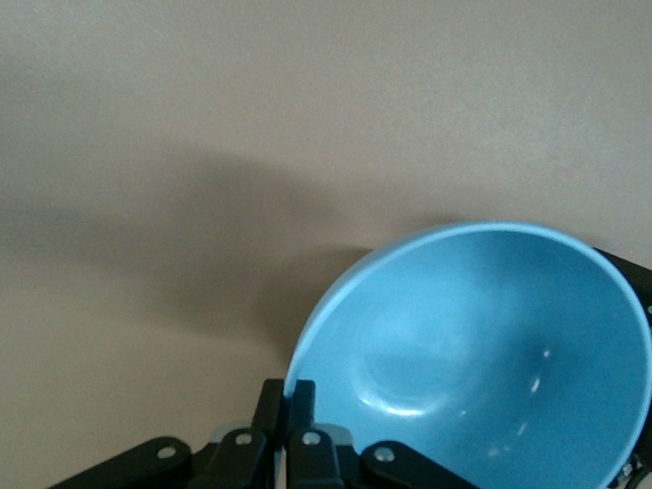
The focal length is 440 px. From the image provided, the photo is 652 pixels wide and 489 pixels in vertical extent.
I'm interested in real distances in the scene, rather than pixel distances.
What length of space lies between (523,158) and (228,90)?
0.22 metres

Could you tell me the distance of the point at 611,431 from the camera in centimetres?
16.2

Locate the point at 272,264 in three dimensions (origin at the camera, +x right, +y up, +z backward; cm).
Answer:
(-4.1, -1.5, -33.2)

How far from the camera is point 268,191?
0.32 m

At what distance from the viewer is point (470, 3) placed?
0.29 meters

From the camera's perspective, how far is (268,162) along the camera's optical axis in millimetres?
310

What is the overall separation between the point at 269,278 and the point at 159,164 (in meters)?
0.11

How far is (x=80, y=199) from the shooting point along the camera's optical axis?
0.30 metres

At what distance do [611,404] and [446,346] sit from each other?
2.48 inches

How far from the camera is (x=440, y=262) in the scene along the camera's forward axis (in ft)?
0.58

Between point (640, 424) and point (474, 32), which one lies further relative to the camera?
point (474, 32)

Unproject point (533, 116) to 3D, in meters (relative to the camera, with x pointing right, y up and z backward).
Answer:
(0.150, 0.092, -0.323)

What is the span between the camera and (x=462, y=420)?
197mm

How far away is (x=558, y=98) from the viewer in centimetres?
32.1

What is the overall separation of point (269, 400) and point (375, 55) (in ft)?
0.79

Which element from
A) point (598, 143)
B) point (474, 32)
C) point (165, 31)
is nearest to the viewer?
point (165, 31)

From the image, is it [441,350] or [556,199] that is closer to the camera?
[441,350]

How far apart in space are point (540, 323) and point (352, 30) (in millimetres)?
217

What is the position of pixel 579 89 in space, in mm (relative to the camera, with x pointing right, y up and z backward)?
(182, 111, -321)

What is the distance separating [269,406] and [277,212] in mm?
198

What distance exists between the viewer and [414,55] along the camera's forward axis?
0.30 meters

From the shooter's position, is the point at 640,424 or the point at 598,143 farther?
the point at 598,143

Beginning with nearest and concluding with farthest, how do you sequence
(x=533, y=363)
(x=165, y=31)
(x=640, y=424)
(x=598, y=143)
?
(x=640, y=424), (x=533, y=363), (x=165, y=31), (x=598, y=143)
